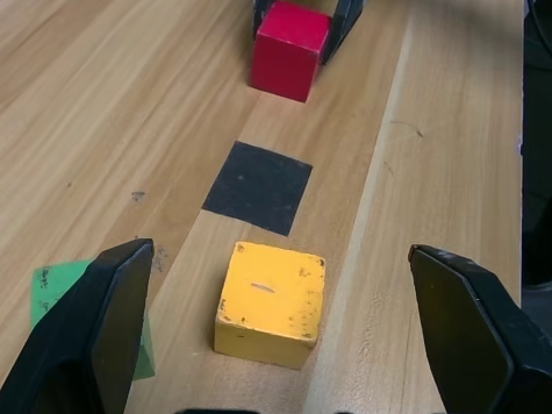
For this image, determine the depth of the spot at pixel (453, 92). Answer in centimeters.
32.8 cm
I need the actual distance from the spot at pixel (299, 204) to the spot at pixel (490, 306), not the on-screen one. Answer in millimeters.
167 mm
